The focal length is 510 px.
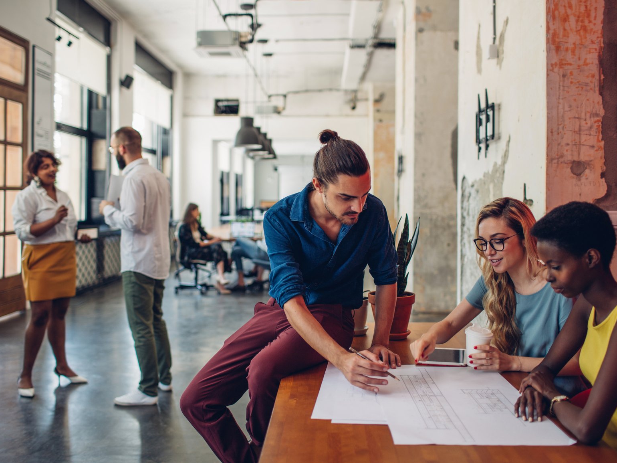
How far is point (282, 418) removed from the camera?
1.05 m

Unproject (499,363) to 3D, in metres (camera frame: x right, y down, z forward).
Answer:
(0.49, 0.34, 1.32)

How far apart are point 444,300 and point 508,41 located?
10.5 ft

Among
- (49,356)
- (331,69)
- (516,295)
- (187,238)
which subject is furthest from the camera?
(331,69)

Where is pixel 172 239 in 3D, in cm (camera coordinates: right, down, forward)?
(-255, 14, 957)

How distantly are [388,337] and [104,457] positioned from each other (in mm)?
1487

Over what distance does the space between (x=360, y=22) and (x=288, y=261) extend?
18.5 feet

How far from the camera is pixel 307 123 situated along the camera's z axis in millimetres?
11025

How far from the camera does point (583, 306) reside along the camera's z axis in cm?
118

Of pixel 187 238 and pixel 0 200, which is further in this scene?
pixel 187 238

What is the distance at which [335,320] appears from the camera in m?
1.50

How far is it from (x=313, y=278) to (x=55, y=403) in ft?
6.84

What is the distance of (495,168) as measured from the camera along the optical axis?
8.68 ft

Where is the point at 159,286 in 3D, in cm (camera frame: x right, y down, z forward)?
(-86, 31, 293)

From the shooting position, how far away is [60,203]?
309cm

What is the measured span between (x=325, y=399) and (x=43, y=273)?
2.34 metres

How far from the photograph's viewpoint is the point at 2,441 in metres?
2.38

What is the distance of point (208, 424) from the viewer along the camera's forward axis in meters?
1.53

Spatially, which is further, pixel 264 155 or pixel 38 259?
pixel 264 155

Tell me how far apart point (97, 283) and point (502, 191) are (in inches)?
228

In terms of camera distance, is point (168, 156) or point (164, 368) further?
point (168, 156)

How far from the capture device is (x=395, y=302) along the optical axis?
166 centimetres

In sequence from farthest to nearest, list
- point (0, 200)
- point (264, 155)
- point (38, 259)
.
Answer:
1. point (264, 155)
2. point (0, 200)
3. point (38, 259)
